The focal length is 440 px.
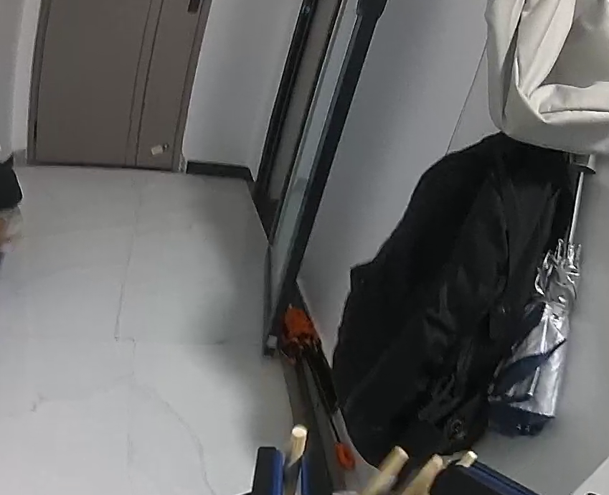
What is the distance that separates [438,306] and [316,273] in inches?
30.54

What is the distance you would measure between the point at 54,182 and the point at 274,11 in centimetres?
133.3

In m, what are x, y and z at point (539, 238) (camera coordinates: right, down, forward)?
(0.245, -0.022, 0.422)

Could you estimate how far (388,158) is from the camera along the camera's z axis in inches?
35.59

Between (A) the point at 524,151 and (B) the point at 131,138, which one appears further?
(B) the point at 131,138

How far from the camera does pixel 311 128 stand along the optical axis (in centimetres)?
141.0

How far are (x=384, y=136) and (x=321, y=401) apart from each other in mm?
614

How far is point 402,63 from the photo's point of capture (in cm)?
87.9

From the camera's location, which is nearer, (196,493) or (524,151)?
(524,151)

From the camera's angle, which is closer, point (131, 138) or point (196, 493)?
point (196, 493)

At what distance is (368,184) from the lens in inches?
38.50

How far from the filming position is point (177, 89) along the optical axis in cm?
210.2

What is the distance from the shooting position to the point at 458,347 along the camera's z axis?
44.7 centimetres

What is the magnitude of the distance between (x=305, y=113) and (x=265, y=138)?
0.884 meters

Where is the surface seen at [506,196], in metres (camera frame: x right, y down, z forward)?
(0.205, -0.062, 0.421)

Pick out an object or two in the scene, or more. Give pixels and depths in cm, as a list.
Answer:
- pale tiled floor (115,327): 107.8 cm

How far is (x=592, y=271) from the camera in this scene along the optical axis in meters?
0.422

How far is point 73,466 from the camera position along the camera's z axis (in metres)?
0.682
